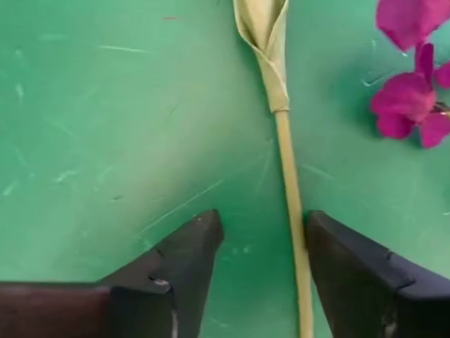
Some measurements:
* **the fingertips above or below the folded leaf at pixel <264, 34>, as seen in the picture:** Below
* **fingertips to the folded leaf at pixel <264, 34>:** Right by 0.4cm, then up by 6.4cm, then forward by 1.3cm
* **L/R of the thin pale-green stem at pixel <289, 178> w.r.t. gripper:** Right
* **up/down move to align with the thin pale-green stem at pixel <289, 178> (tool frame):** Up by 1.8cm
